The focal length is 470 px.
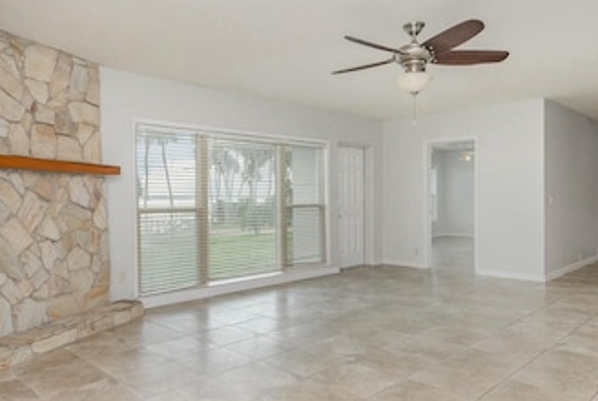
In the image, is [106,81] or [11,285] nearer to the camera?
[11,285]

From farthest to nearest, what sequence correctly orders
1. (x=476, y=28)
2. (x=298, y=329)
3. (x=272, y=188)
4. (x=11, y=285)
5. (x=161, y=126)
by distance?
(x=272, y=188)
(x=161, y=126)
(x=298, y=329)
(x=11, y=285)
(x=476, y=28)

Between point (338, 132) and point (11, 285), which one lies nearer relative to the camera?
point (11, 285)

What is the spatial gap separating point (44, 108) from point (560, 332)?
16.0 ft

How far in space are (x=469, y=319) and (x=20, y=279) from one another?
404 cm

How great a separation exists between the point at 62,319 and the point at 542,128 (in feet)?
20.3

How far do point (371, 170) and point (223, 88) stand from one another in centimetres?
330

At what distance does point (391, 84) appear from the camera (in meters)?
5.54

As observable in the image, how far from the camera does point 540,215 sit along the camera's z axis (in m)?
6.55

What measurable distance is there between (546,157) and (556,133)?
0.62 m

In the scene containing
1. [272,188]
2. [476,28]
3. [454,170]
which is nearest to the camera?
[476,28]

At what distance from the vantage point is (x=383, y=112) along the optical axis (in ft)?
24.0

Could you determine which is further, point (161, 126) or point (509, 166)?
point (509, 166)

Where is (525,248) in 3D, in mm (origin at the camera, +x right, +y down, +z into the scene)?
(3093, 669, 6747)

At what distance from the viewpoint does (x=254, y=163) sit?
20.4 feet

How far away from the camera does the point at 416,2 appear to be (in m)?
3.18

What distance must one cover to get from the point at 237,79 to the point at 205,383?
3321mm

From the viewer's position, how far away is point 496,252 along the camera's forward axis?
7011 mm

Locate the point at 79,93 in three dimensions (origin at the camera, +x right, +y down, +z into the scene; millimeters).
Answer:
(-2087, -1006, 4299)

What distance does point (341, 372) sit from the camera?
324cm

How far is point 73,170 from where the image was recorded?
159 inches

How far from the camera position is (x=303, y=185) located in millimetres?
7033

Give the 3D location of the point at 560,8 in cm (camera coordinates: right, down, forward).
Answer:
(180, -134, 343)
